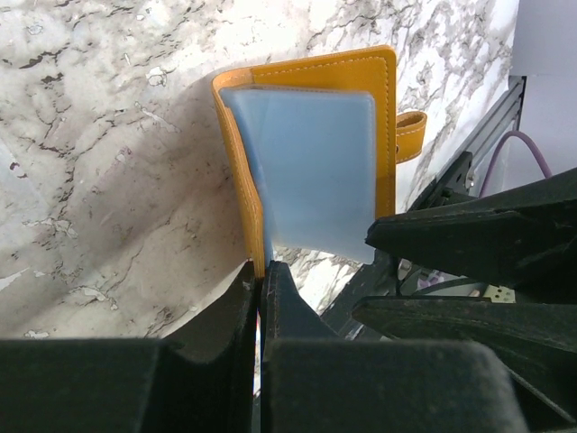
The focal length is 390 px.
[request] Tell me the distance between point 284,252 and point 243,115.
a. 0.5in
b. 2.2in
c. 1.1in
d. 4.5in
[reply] d
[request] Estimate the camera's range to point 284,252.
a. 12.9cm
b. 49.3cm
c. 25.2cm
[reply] c
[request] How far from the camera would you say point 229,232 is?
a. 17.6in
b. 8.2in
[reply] b
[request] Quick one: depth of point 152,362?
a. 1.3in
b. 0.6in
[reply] a
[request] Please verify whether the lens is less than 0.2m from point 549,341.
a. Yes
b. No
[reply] a
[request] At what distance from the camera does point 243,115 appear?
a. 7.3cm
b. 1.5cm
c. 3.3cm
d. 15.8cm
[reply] d
